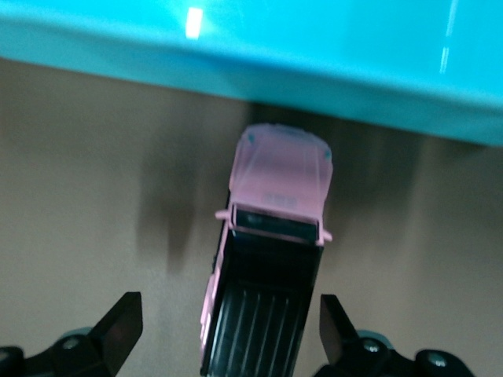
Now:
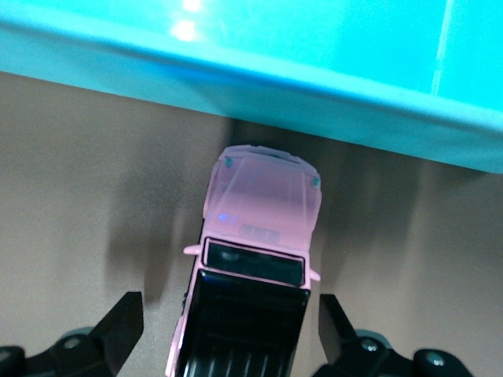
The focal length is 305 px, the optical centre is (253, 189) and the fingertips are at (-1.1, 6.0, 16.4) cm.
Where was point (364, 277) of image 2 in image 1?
[367, 247]
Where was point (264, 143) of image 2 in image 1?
[281, 122]
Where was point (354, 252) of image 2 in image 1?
[359, 221]
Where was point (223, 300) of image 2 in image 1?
[249, 255]
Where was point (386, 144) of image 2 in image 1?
[391, 121]
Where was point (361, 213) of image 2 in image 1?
[366, 184]
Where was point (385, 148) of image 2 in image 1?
[390, 126]
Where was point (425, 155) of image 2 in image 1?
[427, 131]
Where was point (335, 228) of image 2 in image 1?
[340, 198]
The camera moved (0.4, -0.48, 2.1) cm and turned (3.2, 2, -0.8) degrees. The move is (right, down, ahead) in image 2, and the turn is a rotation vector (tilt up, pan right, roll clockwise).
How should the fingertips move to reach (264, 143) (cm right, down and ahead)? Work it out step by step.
In image 1: (281, 122)
Lens distortion: small
With the camera's turn undone = (281, 122) rotated by (-3.2, -2, 0.8) degrees = (271, 140)
Shift in x = 271 - 264 = 7 px, too small to triangulate
Depth by eye: about 16.3 cm
Right of the camera = (x - centre x) * depth / focal length = (264 - 253) * 16.3 / 305 = 0.6 cm
Down from the camera = (y - centre y) * depth / focal length = (143 - 189) * 16.3 / 305 = -2.5 cm
Offset = (right, down, depth) - fingertips = (0.6, -2.5, 16.3) - (-1.1, 6.0, 16.4) = (1.7, -8.5, -0.1) cm
Would the fingertips close on that exact spot? no
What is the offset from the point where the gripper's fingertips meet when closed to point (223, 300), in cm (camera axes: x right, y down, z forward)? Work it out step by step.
In image 1: (249, 255)
Lens distortion: small
With the camera's turn undone = (249, 255) rotated by (-3.2, -2, 0.8) degrees = (237, 273)
Shift in y = 273 - 300 = -27 px
Pixels from centre = 273 - 189 = 84 px
Depth = (focal length * move down - pixels from centre * move ahead) / shift = (305 * (-0.48) - 84 * 2.1) / (-27) = (-146.4 - 176.4) / (-27) = -322.8 / (-27) = 12.0 cm
Right of the camera = (x - centre x) * depth / focal length = (223 - 253) * 12.0 / 305 = -1.2 cm
Down from the camera = (y - centre y) * depth / focal length = (300 - 189) * 12.0 / 305 = 4.4 cm
Offset = (right, down, depth) - fingertips = (-1.2, 4.4, 12.0) - (-1.1, 6.0, 16.4) = (-0.1, -1.6, -4.4) cm
Would the fingertips close on that exact spot? no
